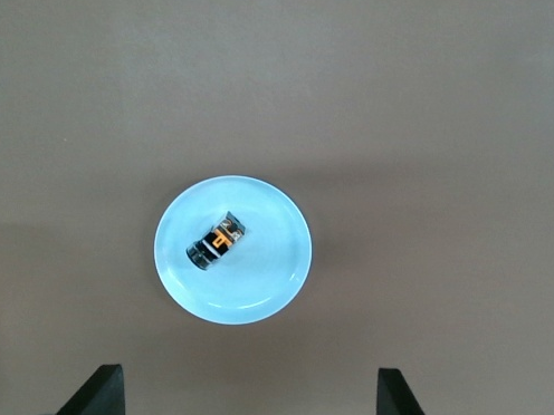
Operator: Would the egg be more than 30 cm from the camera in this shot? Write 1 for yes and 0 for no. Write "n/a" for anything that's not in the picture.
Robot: n/a
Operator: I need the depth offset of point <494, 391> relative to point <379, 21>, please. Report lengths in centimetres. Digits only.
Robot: 11.8
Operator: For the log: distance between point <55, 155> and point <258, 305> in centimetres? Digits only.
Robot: 29.4
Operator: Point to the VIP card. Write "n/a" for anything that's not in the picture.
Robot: n/a
